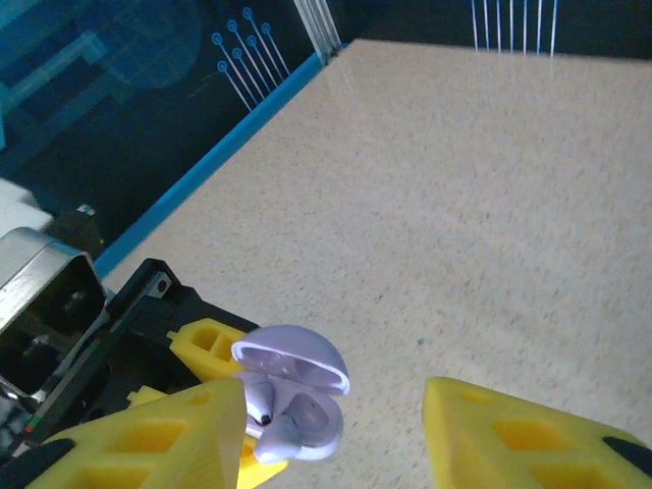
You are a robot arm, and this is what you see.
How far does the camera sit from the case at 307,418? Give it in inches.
6in.
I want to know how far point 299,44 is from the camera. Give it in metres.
0.78m.
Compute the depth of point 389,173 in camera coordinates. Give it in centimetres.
51cm.
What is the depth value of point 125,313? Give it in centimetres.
18cm.
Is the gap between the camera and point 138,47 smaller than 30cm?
No.
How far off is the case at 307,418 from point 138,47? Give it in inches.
25in.
